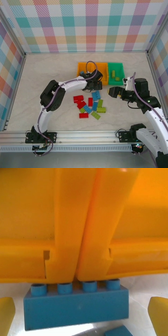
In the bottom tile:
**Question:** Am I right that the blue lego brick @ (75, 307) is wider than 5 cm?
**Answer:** no

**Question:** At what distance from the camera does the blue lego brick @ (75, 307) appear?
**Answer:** Close to 3.2 in.

